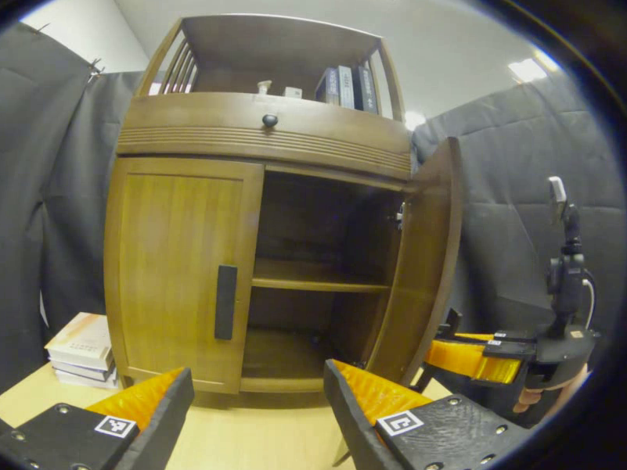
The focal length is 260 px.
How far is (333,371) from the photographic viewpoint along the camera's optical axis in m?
0.135

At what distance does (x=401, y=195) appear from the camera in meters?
0.544

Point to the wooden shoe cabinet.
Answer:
(256, 219)

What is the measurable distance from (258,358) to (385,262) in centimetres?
47.3

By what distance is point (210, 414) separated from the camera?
45.1 cm

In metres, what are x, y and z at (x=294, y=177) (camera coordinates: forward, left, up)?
(0.502, 0.035, 0.135)

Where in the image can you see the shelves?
[315,278]

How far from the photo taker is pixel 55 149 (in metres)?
0.600

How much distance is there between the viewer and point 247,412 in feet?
1.652

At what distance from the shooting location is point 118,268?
1.245 feet

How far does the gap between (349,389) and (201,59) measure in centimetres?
110.8

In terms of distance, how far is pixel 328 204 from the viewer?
0.906 meters

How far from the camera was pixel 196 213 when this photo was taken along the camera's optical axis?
1.364 ft

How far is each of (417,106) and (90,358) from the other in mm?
1950

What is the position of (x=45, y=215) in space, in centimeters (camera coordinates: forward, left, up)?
(61.4, 115.2, 12.1)

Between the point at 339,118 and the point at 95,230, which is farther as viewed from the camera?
the point at 95,230

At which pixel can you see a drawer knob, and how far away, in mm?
(269, 120), 427 mm

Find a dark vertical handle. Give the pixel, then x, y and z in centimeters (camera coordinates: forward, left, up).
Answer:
(225, 303), at (42.4, 15.8, -14.4)

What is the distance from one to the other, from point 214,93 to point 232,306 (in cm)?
49.2

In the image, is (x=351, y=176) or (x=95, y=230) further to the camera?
(x=95, y=230)
